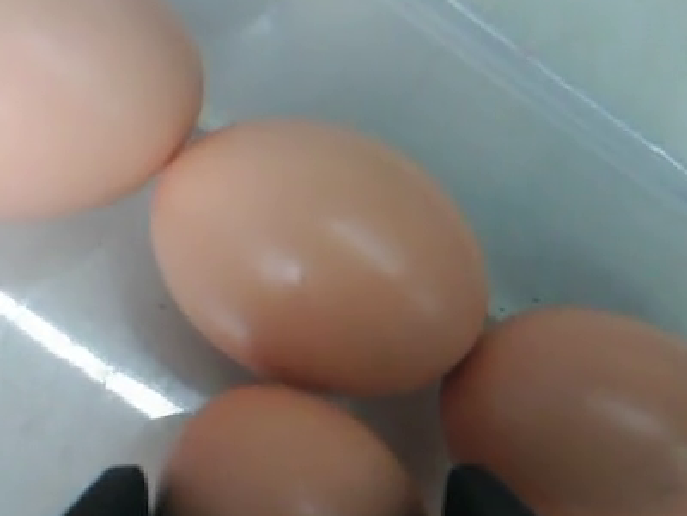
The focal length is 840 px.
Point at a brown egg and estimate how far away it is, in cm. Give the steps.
Pixel: (313, 251)
Edges: (153, 233), (485, 280)
Span in pixels = sqrt((485 - 153)**2 + (280 - 233)**2) = 335 px
True span ~ 5.3 cm
Depth = focal length * true span / span in pixels = 840 * 5.3 / 335 = 13.3 cm
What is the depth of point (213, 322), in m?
0.13
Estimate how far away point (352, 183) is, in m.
0.13
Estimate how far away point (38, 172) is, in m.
0.12
